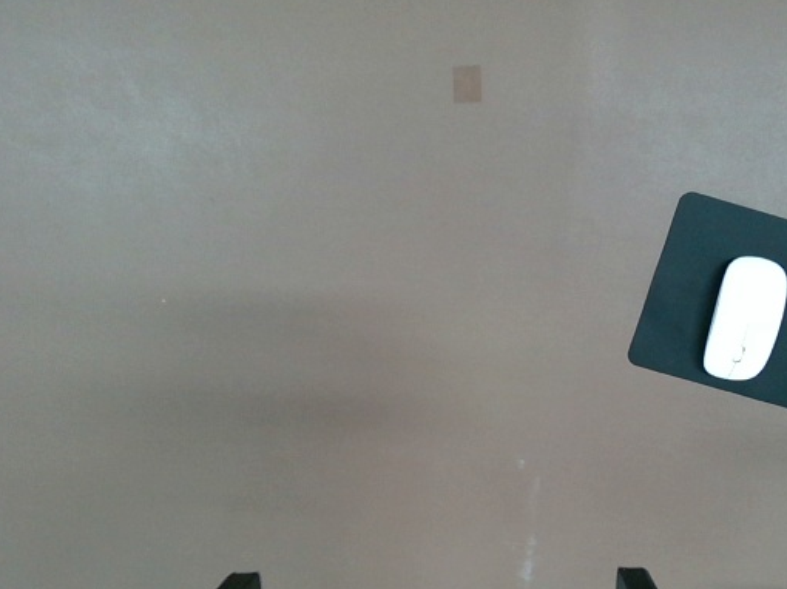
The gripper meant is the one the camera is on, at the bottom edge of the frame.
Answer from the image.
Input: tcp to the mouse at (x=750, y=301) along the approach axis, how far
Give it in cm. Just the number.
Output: 36.3
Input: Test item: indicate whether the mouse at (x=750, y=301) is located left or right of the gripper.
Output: right
